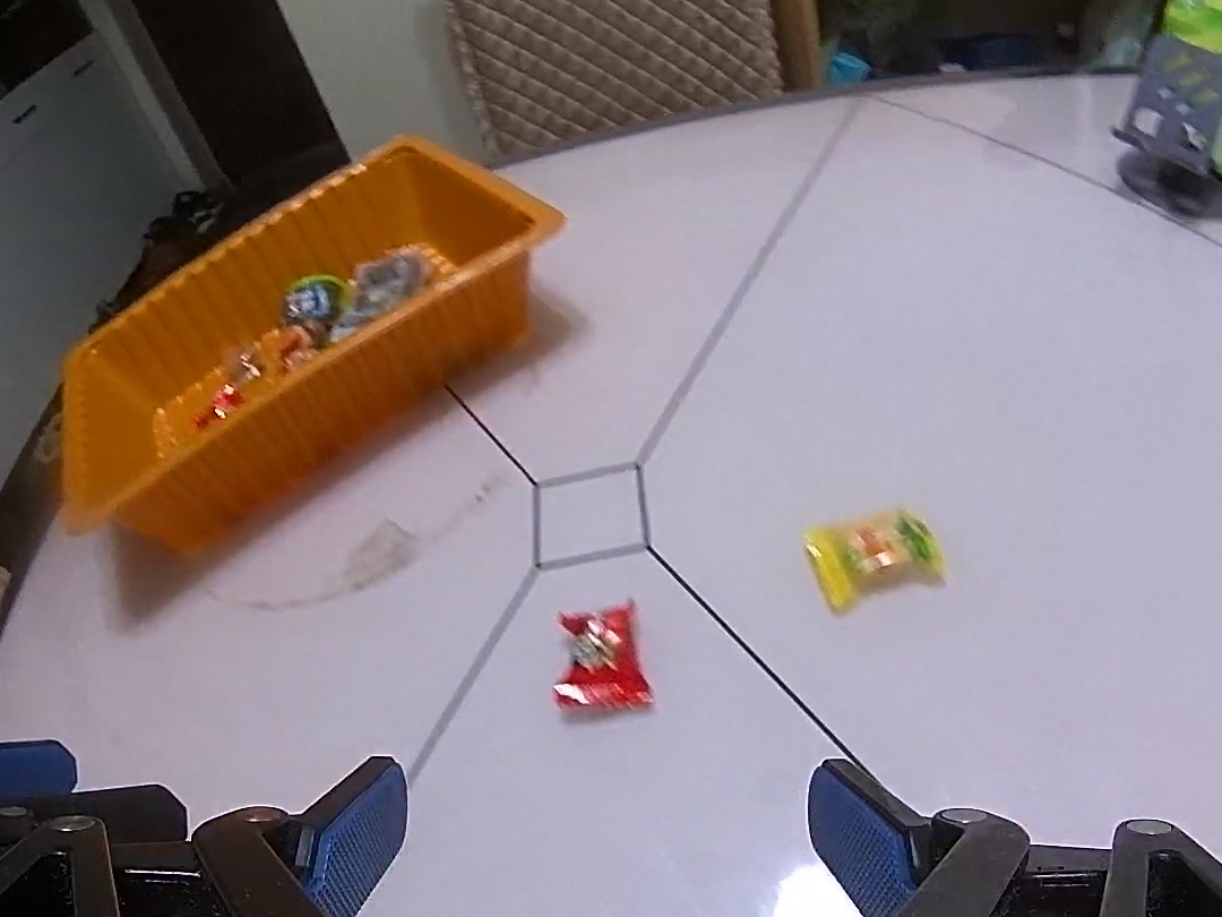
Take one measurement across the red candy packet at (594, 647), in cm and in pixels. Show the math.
True size: about 3.3 cm
Endpoints: (588, 613), (606, 710)
Size in pixels = sqrt((606 - 588)^2 + (710 - 613)^2) = 99 px
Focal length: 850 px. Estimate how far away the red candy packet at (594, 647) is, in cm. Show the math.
Distance = focal length * true size / size in pixels = 850 * 3.3 / 99 = 28.3 cm
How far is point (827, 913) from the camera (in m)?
0.230
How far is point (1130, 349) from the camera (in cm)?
32.8
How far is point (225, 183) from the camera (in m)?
2.813
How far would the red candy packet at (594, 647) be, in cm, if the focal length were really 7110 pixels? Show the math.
Distance = focal length * true size / size in pixels = 7110 * 3.3 / 99 = 237.0 cm
